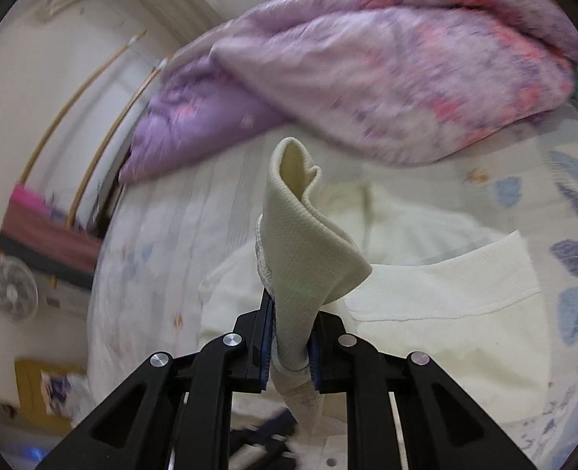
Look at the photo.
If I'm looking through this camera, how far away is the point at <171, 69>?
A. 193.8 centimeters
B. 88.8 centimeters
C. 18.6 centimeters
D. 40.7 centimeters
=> B. 88.8 centimeters
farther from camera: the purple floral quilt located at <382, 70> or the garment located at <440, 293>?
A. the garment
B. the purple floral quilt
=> B. the purple floral quilt
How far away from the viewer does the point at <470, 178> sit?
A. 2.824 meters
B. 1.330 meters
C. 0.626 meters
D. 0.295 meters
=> D. 0.295 meters
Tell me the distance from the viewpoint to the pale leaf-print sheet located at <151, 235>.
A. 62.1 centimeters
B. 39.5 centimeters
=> A. 62.1 centimeters
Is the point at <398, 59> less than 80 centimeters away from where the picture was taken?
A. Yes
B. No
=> A. Yes
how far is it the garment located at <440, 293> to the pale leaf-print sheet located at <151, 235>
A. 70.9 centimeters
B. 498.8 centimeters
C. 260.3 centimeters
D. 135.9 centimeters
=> A. 70.9 centimeters
